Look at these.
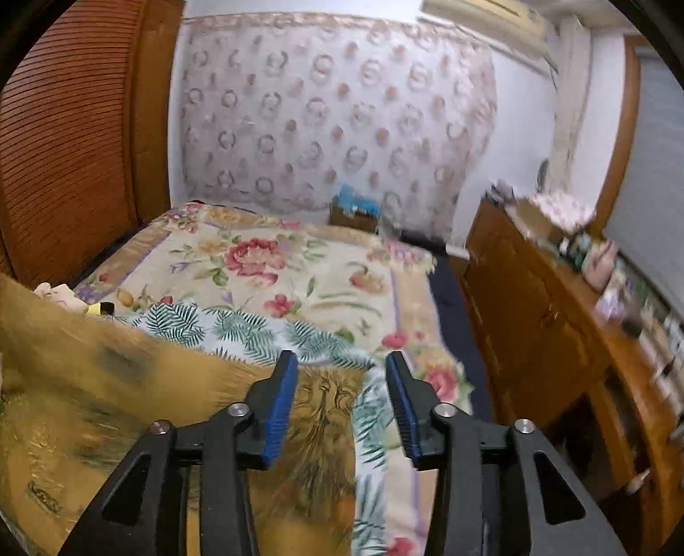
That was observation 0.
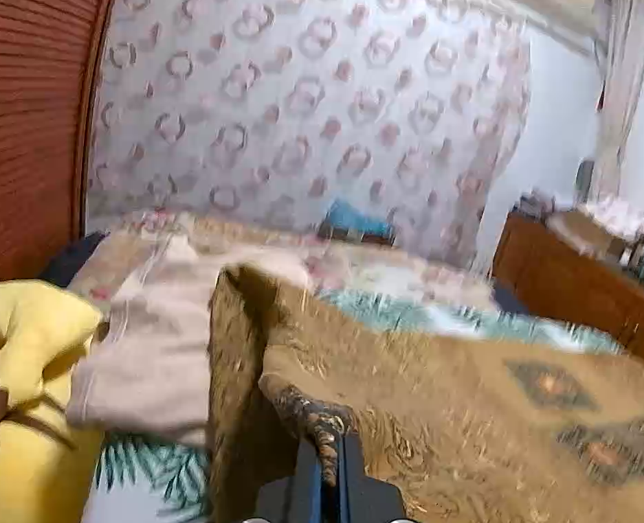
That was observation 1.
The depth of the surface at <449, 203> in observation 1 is 7ft.
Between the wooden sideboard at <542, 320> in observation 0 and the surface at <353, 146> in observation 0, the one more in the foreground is the wooden sideboard at <542, 320> in observation 0.
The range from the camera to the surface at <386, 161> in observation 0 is 6ft.
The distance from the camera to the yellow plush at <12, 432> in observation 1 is 1ft.
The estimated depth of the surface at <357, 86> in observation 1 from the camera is 7ft.
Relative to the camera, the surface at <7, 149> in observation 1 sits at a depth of 2ft.
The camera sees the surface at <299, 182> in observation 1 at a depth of 7ft.
